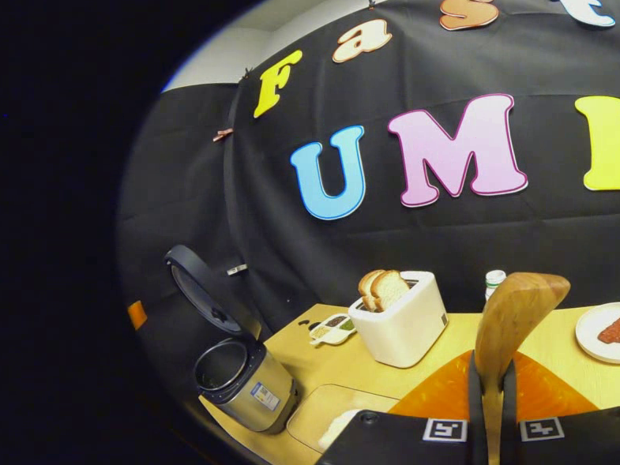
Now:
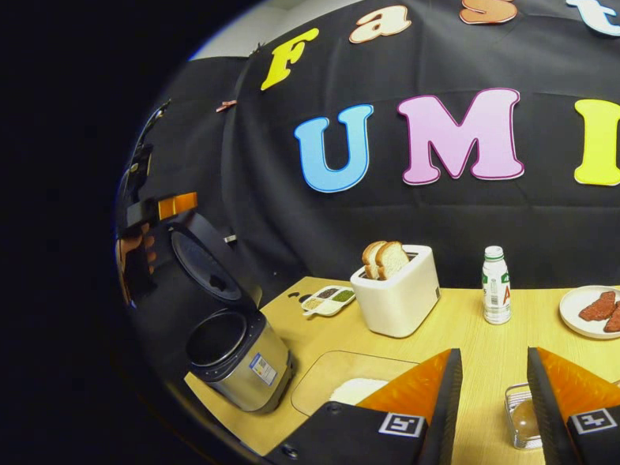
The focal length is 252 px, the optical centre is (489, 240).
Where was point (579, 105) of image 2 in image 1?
[579, 104]
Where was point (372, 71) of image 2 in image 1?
[358, 90]
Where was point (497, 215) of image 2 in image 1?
[505, 233]
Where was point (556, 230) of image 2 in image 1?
[570, 244]
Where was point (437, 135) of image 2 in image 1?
[431, 152]
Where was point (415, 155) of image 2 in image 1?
[410, 175]
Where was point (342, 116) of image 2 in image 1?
[334, 139]
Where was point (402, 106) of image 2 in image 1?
[392, 124]
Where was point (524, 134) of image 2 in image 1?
[524, 142]
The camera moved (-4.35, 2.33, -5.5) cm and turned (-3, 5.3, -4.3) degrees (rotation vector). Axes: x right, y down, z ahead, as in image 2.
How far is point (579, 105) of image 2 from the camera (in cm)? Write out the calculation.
Same point in image 1: (579, 104)
Lens distortion: too large to triangulate
Estimated depth ≈ 62.3 cm
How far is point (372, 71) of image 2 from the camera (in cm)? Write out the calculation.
Same point in image 1: (358, 90)
Lens distortion: too large to triangulate
Estimated depth ≈ 58.6 cm
